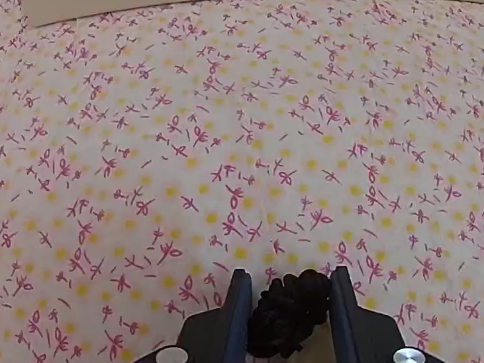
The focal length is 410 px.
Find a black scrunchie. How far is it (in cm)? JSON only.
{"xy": [294, 305], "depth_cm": 11.2}
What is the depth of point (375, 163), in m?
0.159
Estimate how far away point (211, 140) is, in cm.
15.6
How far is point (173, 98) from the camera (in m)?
0.165
